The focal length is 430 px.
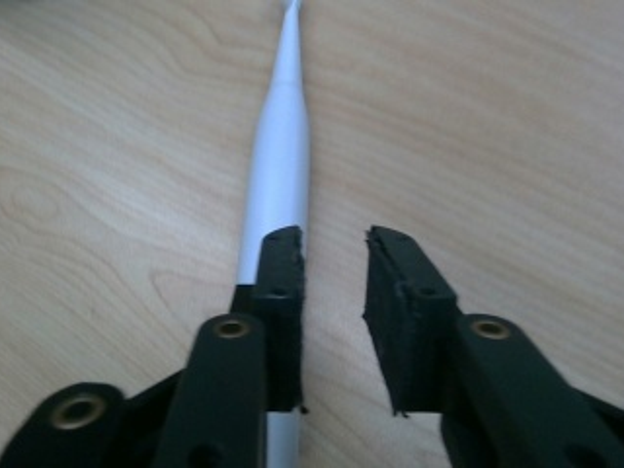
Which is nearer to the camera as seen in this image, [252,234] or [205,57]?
[252,234]

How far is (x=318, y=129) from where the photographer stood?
19.8cm

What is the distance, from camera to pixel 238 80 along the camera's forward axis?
8.30 inches

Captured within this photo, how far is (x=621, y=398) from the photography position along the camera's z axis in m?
0.150

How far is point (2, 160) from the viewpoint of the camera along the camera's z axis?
7.49 inches

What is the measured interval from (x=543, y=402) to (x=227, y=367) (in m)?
0.042

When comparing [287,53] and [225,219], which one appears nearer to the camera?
[225,219]

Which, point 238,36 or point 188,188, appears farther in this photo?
point 238,36

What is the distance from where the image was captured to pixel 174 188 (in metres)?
0.185

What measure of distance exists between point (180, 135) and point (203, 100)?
0.075 ft

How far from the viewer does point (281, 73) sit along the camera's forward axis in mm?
197

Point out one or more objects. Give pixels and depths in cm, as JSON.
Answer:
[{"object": "toothbrush", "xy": [279, 166], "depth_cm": 16.7}]

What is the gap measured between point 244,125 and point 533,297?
143 millimetres

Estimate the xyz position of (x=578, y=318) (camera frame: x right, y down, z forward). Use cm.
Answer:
(10.0, 3.2, 16.2)

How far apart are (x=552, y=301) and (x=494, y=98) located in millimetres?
100

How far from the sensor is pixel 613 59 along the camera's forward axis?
21.8 cm

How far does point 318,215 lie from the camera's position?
0.589 feet

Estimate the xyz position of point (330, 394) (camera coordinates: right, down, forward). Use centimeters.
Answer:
(0.6, 5.7, 15.0)
